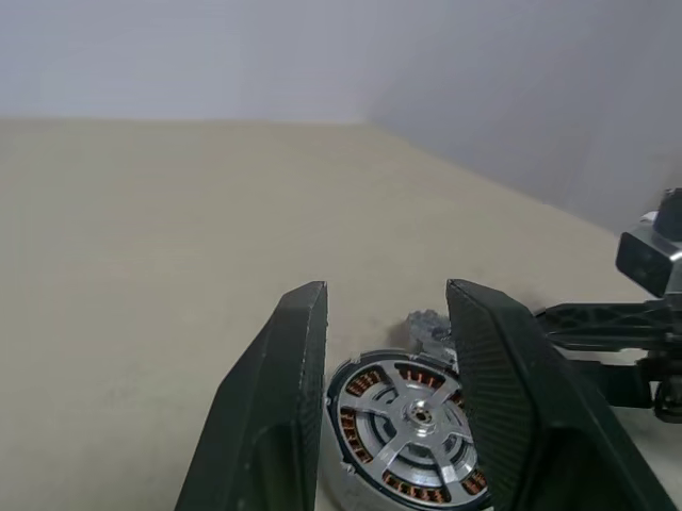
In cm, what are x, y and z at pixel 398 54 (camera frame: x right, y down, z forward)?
(10.5, -39.4, 81.4)

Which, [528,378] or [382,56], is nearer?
[528,378]

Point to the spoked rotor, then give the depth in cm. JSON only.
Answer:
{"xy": [410, 421], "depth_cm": 18.2}

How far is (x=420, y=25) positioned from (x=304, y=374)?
0.886m

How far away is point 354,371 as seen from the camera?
0.199 m

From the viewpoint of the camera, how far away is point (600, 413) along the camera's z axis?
2.42 inches

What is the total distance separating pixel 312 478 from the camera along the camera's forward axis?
0.237 feet

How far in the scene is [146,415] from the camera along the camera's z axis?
189mm

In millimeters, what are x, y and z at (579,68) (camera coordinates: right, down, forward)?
(495, -397, 876)

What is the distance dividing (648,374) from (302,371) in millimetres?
222

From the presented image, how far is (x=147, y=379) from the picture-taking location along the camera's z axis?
0.206 meters

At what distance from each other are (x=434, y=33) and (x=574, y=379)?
890 millimetres

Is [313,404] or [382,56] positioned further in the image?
[382,56]

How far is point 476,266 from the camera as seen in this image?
0.387 m

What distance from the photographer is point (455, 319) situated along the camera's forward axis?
0.323 ft

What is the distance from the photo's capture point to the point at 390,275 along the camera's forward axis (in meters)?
0.340

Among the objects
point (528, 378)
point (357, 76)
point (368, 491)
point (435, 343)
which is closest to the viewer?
point (528, 378)

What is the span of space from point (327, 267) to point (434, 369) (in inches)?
5.59
